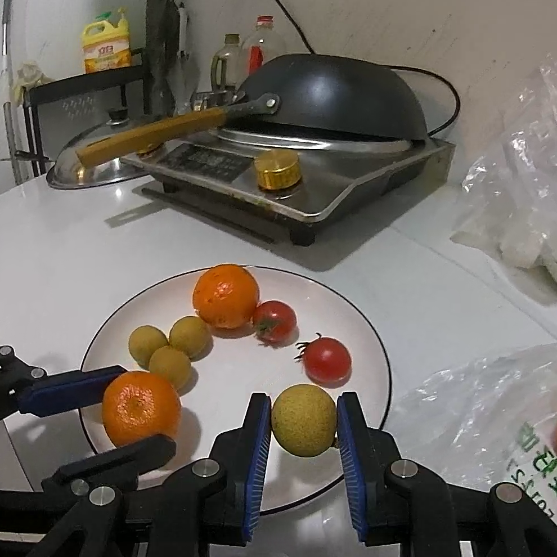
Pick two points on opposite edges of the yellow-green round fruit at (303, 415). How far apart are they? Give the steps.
Physical span ≈ 2.5 cm
Edges: (303, 384), (303, 457)
Span in pixels = 457 - 384 = 73 px
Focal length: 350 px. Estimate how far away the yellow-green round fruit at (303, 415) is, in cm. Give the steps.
Distance = focal length * physical span / span in pixels = 350 * 2.5 / 73 = 12.0 cm
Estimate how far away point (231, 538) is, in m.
0.065
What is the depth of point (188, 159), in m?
0.341
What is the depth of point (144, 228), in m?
0.358
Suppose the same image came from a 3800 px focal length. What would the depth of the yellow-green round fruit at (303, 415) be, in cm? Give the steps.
Distance = focal length * physical span / span in pixels = 3800 * 2.5 / 73 = 130.1 cm
